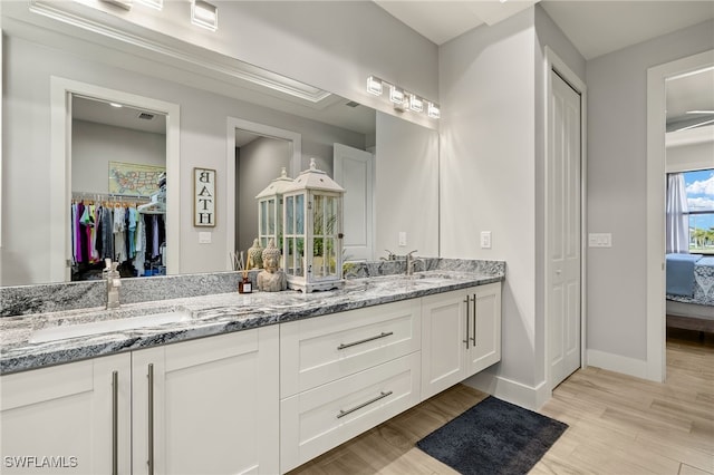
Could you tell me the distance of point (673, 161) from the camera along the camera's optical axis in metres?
5.93

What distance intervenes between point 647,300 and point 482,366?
164 centimetres

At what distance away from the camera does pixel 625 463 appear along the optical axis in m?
1.72

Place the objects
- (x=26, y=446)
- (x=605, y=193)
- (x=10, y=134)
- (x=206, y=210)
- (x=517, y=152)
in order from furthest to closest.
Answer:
(x=605, y=193) → (x=517, y=152) → (x=206, y=210) → (x=10, y=134) → (x=26, y=446)

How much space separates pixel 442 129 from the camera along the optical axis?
2830 mm

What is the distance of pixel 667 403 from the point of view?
2.34 metres

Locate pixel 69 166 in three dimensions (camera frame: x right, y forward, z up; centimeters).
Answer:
(-109, 129, 27)

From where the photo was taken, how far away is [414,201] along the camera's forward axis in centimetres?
271

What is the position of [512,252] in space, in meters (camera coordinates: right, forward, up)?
(1.09, 2.38, -0.11)

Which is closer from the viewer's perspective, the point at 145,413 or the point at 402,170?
the point at 145,413

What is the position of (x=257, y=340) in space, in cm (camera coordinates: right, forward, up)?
(-36, 122, -37)

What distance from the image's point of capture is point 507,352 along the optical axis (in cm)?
241

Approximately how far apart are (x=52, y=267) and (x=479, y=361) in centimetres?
228

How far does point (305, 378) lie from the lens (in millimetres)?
1357

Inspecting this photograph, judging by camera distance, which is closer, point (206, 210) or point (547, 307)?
point (206, 210)

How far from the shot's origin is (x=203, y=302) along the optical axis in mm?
1465

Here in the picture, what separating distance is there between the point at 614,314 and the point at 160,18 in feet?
12.3

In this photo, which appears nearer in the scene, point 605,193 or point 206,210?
point 206,210

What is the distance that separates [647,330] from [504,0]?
2728 millimetres

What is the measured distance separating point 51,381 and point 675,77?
4137 millimetres

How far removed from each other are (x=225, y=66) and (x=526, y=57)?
76.3 inches

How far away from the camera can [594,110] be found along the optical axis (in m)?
3.05

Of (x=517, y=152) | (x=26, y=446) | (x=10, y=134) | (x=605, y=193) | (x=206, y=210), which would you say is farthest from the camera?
(x=605, y=193)
